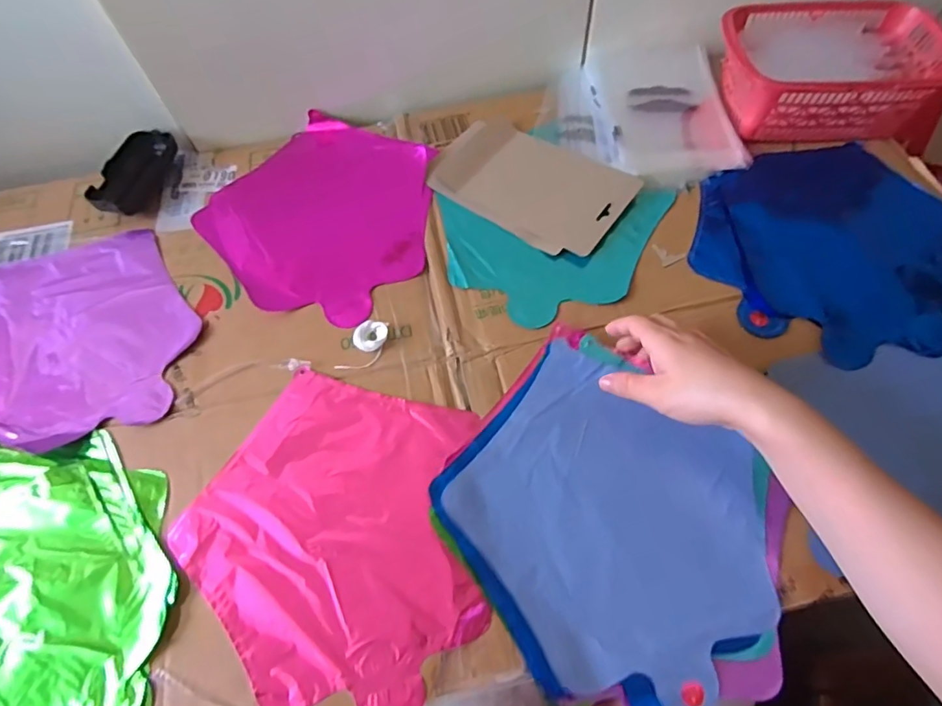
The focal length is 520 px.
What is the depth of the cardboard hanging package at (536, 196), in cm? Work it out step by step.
Opposite edges: (440, 151), (613, 224)
Actual size ≈ 19.2 cm
Size in pixels = √((613 − 440)² + (224 − 151)²) = 188 px
Depth = focal length × actual size ÷ size in pixels = 520 × 19.2 ÷ 188 = 53.1 cm
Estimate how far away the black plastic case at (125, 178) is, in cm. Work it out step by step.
Opposite edges: (167, 132), (108, 212)
Actual size ≈ 10.6 cm
Size in pixels = √((167 − 108)² + (212 − 132)²) = 99 px
Depth = focal length × actual size ÷ size in pixels = 520 × 10.6 ÷ 99 = 55.7 cm
